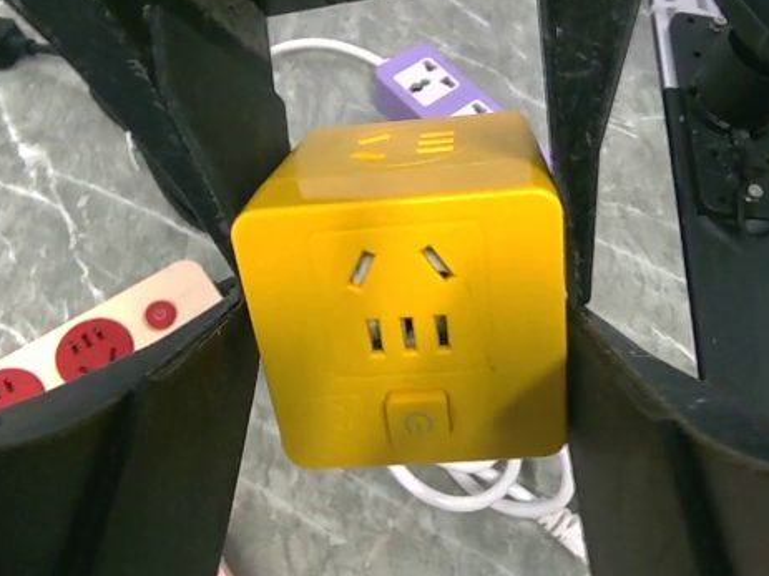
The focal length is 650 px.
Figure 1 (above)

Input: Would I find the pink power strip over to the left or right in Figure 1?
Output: Left
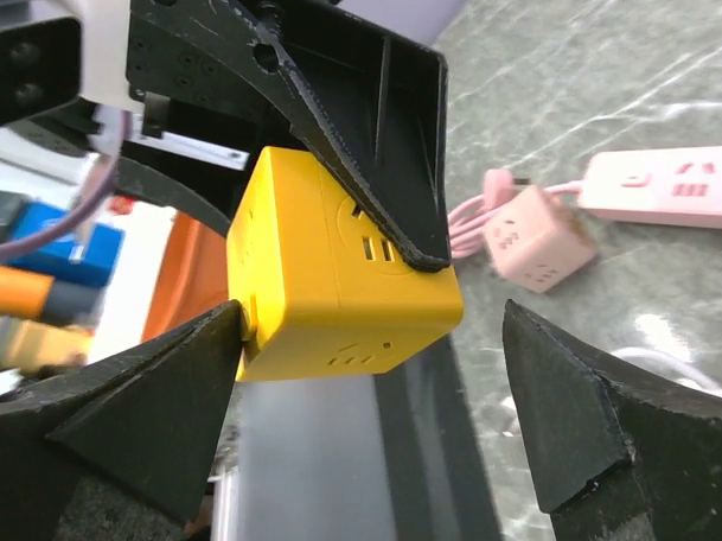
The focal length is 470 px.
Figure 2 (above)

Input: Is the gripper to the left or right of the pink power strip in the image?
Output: Left
